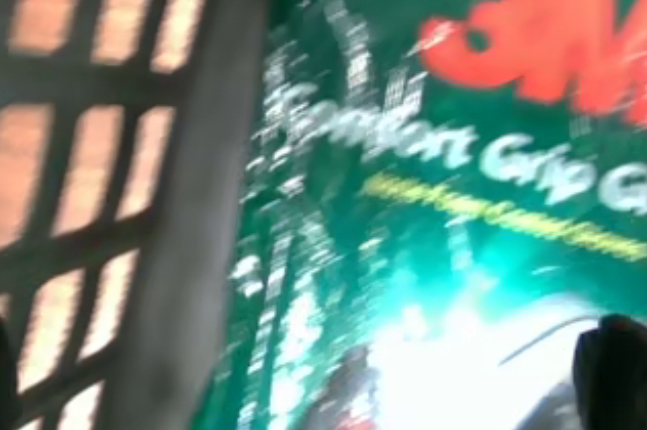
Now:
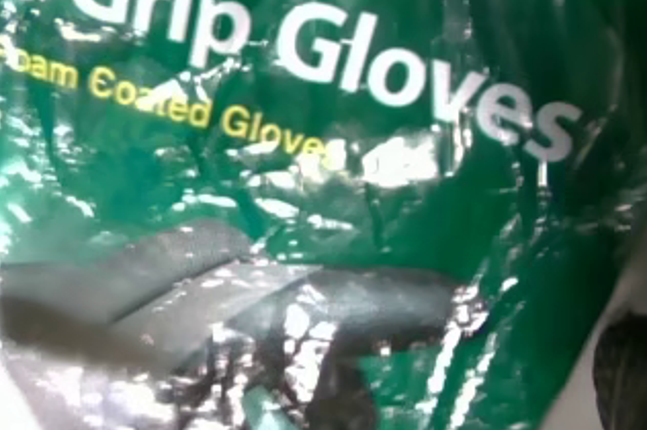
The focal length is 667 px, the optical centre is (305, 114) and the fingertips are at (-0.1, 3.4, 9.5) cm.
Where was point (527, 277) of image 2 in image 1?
out of view
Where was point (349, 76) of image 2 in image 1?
out of view
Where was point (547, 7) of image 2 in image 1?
out of view
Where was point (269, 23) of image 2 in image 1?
[604, 174]
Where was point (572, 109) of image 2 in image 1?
out of view
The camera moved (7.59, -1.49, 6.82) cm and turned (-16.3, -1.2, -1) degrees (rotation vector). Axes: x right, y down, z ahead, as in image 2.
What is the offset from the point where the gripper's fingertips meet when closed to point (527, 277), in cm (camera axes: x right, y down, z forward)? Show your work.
Match in image 1: out of view, so can't triangulate
Estimated depth ≈ 8.8 cm
Right of the camera = (x - centre x) * depth / focal length = (527 - 305) * 8.8 / 667 = 2.9 cm
Down from the camera = (y - centre y) * depth / focal length = (277 - 114) * 8.8 / 667 = 2.2 cm
From the fingertips = (right, down, depth) - fingertips = (2.9, 2.2, 8.8) - (-0.1, 3.4, 9.5) = (3.0, -1.2, -0.7) cm
Is that point where the fingertips would close? maybe
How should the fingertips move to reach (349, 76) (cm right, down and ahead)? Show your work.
Match in image 1: out of view, so can't triangulate
Estimated depth ≈ 8.2 cm
Right of the camera = (x - centre x) * depth / focal length = (349 - 305) * 8.2 / 667 = 0.5 cm
Down from the camera = (y - centre y) * depth / focal length = (76 - 114) * 8.2 / 667 = -0.5 cm
From the fingertips = (right, down, depth) - fingertips = (0.5, -0.5, 8.2) - (-0.1, 3.4, 9.5) = (0.6, -3.9, -1.3) cm
Is that point where the fingertips would close? no
